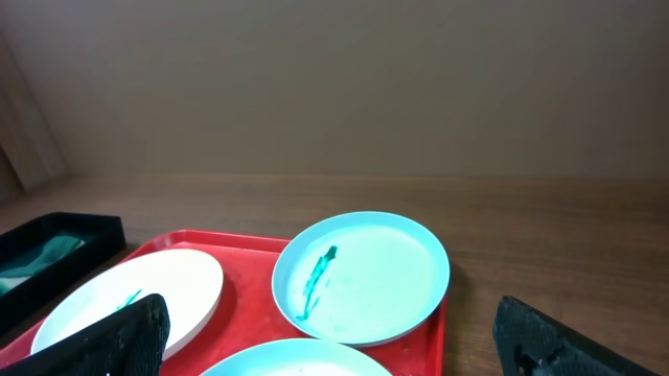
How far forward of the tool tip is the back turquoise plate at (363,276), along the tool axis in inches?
In the pointing direction, the distance still to close between the jaws and the back turquoise plate is 8.7in.
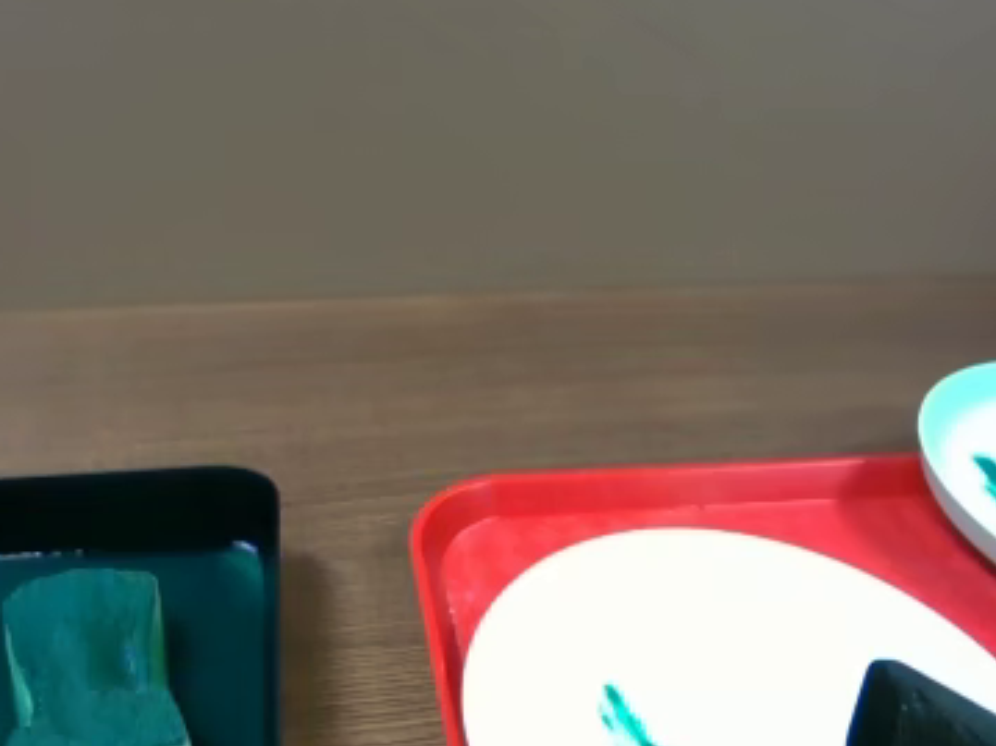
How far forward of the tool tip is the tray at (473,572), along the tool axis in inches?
In the pointing direction, the distance still to close between the jaws and the tray at (473,572) is 9.0in.
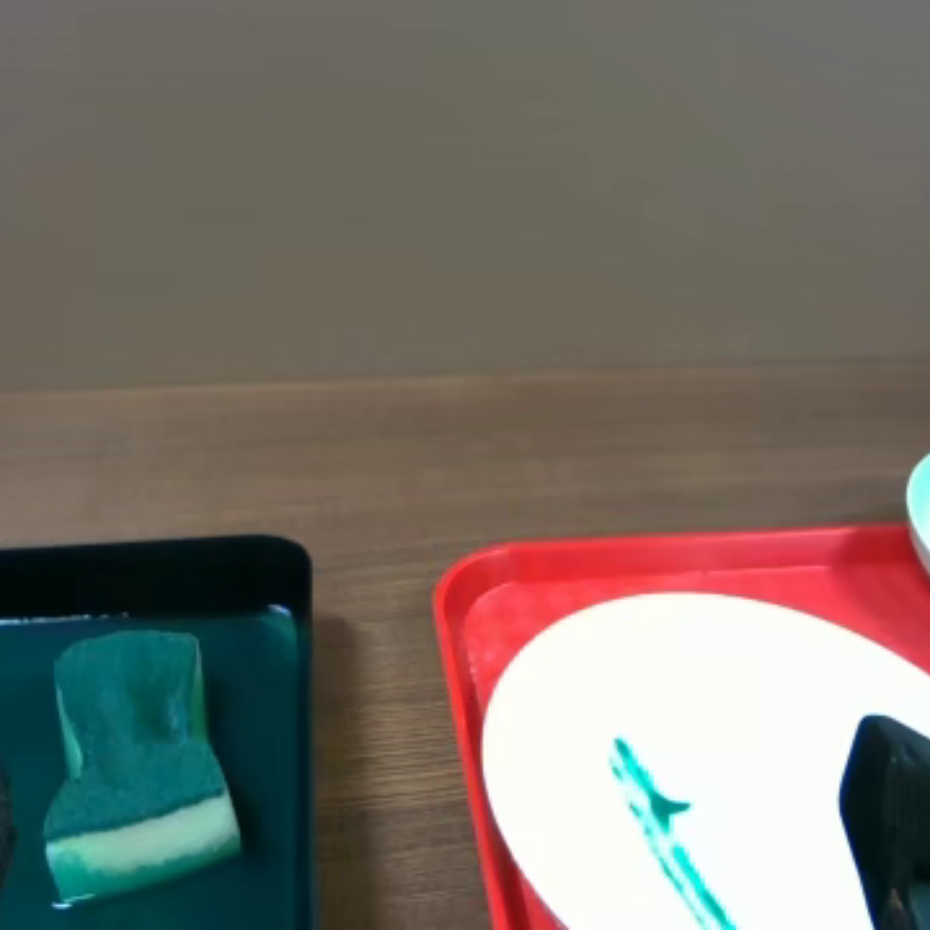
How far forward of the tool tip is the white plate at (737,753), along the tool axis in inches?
In the pointing direction, the distance still to close between the jaws and the white plate at (737,753) is 6.3in.
